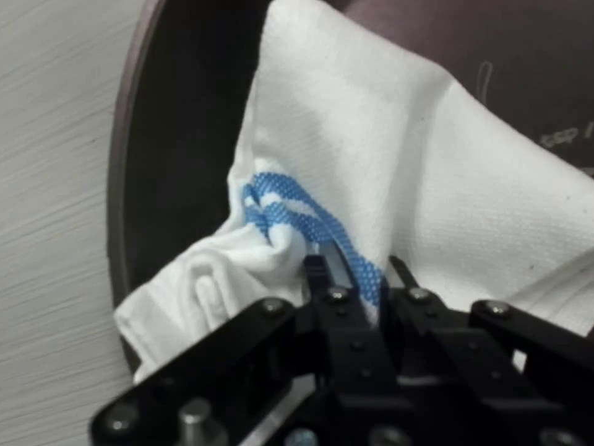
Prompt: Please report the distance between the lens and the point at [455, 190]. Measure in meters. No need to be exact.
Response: Approximately 0.16 meters.

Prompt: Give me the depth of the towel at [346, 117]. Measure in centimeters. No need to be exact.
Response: Approximately 16 centimeters.

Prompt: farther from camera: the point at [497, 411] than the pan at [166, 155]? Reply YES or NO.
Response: NO.

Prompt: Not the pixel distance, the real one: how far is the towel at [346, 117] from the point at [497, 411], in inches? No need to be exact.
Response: Approximately 4 inches.

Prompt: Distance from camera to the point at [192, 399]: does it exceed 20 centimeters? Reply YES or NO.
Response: NO.

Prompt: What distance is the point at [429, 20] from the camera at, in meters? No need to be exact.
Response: Approximately 0.17 meters.

